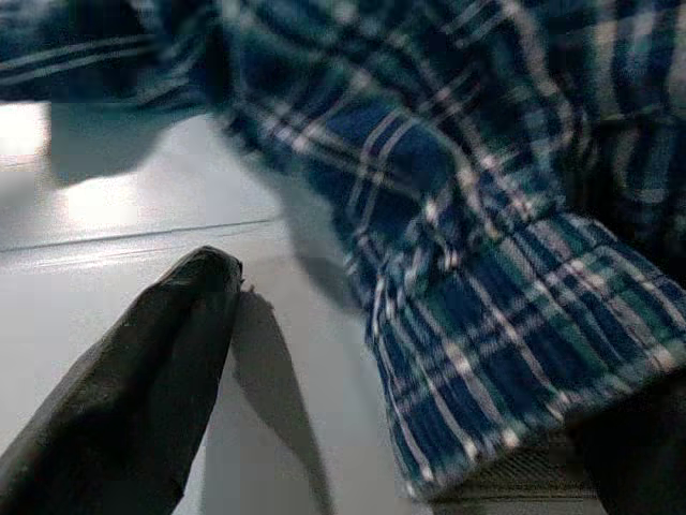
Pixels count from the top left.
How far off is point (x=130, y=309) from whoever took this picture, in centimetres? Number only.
7.2
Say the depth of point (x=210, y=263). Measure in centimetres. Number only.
8.7
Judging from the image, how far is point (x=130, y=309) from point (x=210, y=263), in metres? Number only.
0.019
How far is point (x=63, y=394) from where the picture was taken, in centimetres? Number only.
6.2
